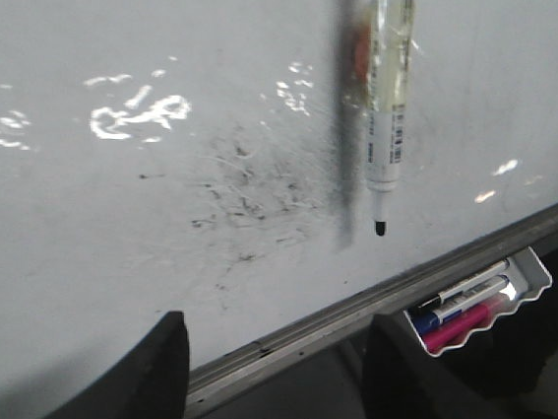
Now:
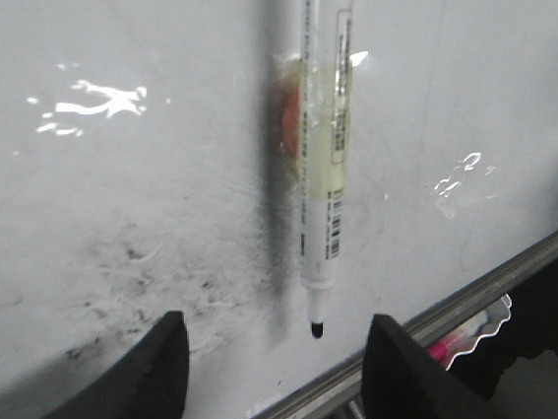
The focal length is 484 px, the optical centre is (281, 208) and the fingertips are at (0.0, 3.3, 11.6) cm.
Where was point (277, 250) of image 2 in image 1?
[346, 166]
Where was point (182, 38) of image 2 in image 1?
out of view
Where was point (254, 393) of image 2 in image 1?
[325, 288]
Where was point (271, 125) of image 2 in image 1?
[344, 58]
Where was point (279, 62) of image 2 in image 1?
[352, 7]
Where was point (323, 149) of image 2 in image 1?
[390, 69]
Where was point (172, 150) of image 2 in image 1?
[270, 70]
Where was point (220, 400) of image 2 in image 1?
[299, 288]
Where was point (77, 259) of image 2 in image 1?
[202, 149]
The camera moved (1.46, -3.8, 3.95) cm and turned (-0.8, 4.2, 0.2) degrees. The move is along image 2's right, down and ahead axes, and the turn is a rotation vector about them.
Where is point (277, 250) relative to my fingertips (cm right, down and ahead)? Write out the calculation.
In image 1: (346, 166)
Lens distortion: small
Corrected for the turn = (346, 166) rotated by (0.8, -4.2, -0.2) degrees = (310, 159)
Disparity in y = 159 − 250 = -91 px
Pixels from centre = 159 − 208 = -49 px
Depth = (focal length × move down − pixels from centre × move ahead) / disparity = (484 × (-3.8) − (-49) × 3.95) / (-91) = (-1839.2 − (-193.55)) / (-91) = -1645.65 / (-91) = 18.1 cm
Right of the camera = (x − centre x) × depth / focal length = (277 − 281) × 18.1 / 484 = -0.1 cm
Down from the camera = (y − centre y) × depth / focal length = (250 − 208) × 18.1 / 484 = 1.6 cm
Offset = (right, down, depth) − fingertips = (-0.1, 1.6, 18.1) − (0.0, 3.3, 11.6) = (-0.1, -1.7, 6.5) cm
Would closing now pinch that exact spot? no
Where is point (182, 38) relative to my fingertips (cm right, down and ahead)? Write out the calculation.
In image 1: out of view, so can't triangulate
Depth by eye ≈ 13.8 cm
Right of the camera = (x − centre x) × depth / focal length = (182 − 281) × 13.8 / 484 = -2.8 cm
Down from the camera = (y − centre y) × depth / focal length = (38 − 208) × 13.8 / 484 = -4.8 cm
Offset = (right, down, depth) − fingertips = (-2.8, -4.8, 13.8) − (0.0, 3.3, 11.6) = (-2.8, -8.1, 2.2) cm
Would closing now pinch that exact spot? no
